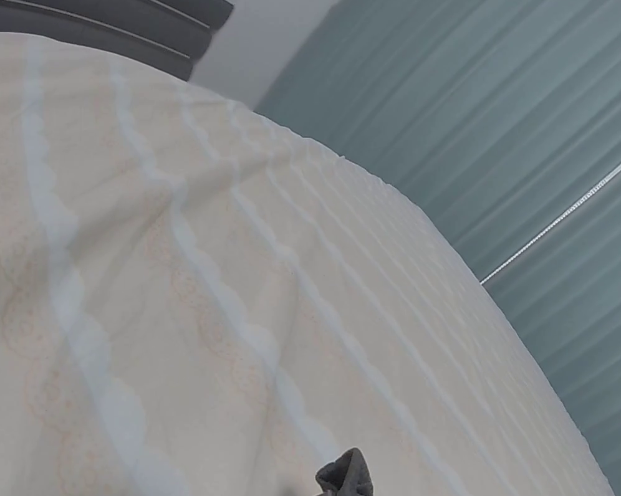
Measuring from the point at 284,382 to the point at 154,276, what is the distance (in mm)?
81

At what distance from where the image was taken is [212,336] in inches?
5.59

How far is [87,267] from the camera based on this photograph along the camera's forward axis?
0.126 m

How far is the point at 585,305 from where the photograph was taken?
99.8cm

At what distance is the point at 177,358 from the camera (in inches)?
4.80

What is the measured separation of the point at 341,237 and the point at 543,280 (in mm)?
1176

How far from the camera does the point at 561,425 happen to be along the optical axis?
50.9 cm

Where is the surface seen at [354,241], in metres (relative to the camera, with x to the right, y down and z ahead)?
(0.048, -0.008, 0.364)

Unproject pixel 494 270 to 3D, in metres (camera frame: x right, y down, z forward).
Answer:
(0.760, 0.065, 1.228)

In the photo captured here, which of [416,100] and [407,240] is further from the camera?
[416,100]

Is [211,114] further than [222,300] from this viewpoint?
Yes

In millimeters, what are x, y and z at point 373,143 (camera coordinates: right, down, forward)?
(303, -525, 1610)

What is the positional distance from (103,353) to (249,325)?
74mm

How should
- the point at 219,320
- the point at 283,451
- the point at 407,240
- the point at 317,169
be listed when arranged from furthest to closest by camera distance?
the point at 407,240
the point at 317,169
the point at 219,320
the point at 283,451

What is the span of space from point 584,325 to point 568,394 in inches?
11.63

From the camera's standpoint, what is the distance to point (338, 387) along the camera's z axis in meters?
0.168

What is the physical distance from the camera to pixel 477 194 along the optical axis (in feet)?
4.262

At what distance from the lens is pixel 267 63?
6.138 ft

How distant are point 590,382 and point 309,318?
1417 mm

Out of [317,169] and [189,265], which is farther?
[317,169]

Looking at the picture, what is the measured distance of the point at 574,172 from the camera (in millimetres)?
1068

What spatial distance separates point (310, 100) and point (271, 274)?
1.860 m

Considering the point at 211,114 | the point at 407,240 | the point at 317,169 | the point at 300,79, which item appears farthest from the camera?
the point at 300,79
